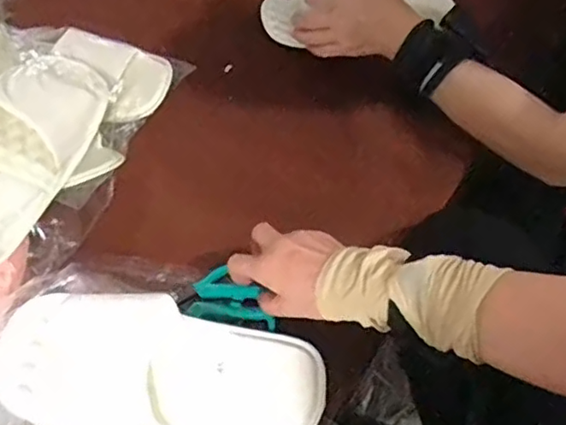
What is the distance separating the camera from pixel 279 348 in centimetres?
52.8

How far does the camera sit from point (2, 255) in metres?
0.522

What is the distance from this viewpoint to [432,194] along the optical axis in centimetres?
64.8

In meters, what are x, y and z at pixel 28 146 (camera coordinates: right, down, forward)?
(-0.249, -0.064, 0.597)

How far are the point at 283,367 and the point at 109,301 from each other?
159 mm

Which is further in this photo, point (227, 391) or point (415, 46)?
point (415, 46)

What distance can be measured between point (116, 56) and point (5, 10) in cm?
22.4

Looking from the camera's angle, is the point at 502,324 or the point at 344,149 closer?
the point at 502,324

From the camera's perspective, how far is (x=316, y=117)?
71.4 centimetres

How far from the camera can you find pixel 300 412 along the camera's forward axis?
1.681 ft

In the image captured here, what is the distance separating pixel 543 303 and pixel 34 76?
514 millimetres

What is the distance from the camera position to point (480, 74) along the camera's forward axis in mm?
649

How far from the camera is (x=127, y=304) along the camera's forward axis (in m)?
0.519

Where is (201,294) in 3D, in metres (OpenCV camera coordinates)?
(-0.077, 0.078, 0.575)

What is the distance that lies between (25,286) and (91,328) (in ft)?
0.259

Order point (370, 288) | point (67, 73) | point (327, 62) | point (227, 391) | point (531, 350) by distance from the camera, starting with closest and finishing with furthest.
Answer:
point (531, 350), point (370, 288), point (227, 391), point (67, 73), point (327, 62)

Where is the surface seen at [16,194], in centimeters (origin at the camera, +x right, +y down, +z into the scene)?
(-24.6, -1.6, 56.2)

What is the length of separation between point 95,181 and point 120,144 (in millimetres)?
78

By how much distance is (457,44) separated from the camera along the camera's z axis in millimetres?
697

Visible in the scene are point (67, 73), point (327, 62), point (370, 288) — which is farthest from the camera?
point (327, 62)

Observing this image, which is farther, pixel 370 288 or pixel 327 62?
pixel 327 62

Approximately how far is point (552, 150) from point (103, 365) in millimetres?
486

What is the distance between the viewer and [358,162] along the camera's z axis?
27.26 inches
